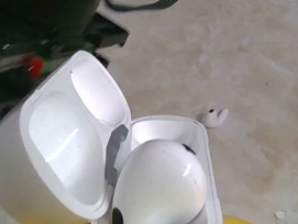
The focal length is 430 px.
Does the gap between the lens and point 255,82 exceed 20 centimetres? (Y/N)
Y
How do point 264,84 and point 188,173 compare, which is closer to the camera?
point 188,173
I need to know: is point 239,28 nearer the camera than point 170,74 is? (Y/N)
N
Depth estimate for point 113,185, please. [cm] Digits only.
7.7
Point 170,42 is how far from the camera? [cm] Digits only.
44.4
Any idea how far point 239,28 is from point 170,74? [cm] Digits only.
13.5
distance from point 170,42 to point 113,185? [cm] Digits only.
37.8
